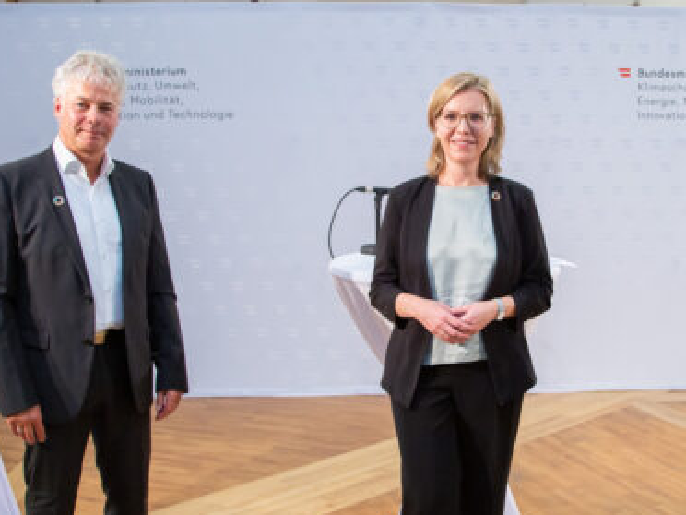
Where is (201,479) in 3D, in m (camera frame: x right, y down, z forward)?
(-0.57, 0.92, 3.92)

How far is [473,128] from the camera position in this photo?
2.12 m

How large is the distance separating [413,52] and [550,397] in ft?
6.33

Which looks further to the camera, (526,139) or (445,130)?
(526,139)

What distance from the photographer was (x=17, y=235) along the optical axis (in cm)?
220

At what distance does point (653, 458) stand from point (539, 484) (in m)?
0.59

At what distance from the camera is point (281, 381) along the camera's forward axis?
472cm

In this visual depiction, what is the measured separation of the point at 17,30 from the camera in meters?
4.64

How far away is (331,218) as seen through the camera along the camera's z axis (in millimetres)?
4586

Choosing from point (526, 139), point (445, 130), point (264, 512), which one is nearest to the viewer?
point (445, 130)

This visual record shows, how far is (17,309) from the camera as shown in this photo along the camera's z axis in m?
2.23

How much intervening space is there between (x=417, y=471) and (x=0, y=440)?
10.2ft

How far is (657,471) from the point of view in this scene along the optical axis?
366cm

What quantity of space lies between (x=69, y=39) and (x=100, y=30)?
0.52 ft

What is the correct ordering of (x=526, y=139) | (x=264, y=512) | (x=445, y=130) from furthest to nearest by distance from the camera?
(x=526, y=139)
(x=264, y=512)
(x=445, y=130)

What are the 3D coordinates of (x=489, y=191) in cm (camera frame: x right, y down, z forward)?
(36, -16, 220)

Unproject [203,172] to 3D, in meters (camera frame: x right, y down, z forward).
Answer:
(-0.66, -0.41, 4.61)

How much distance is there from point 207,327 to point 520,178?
1.74 meters

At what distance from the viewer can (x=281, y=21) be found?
4.50 metres

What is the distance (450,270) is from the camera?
2181mm

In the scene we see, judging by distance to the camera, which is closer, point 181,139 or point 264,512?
point 264,512

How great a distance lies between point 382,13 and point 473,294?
103 inches

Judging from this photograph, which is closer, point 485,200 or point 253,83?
point 485,200
